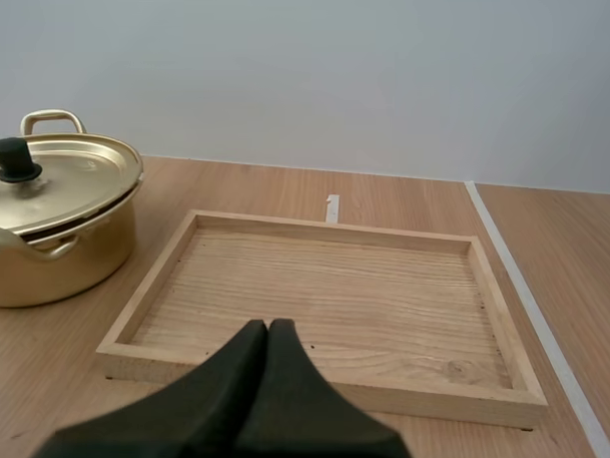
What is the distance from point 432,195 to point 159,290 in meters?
0.31

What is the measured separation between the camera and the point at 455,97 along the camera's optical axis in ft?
1.37

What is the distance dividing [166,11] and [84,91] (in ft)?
0.47

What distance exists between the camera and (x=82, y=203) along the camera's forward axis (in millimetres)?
273

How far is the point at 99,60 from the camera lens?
43.5cm

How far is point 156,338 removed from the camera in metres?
0.26

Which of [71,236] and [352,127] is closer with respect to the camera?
[71,236]

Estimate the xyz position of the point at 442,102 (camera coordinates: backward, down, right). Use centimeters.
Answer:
(-42.2, -13.9, 15.1)

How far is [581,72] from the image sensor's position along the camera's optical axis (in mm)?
390

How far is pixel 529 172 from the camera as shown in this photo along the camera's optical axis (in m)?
0.46

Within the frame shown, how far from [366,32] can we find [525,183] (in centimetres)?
26.3

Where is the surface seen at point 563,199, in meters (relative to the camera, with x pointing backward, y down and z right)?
(-0.445, -0.034, 0.303)

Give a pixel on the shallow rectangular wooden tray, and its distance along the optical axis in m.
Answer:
(322,289), 0.300 m

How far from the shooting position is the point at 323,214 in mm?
401

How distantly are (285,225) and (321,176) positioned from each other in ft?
0.46

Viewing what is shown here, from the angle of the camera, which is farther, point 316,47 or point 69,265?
point 316,47

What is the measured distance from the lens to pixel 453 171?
0.47 meters

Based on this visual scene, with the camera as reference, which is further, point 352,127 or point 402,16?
point 352,127
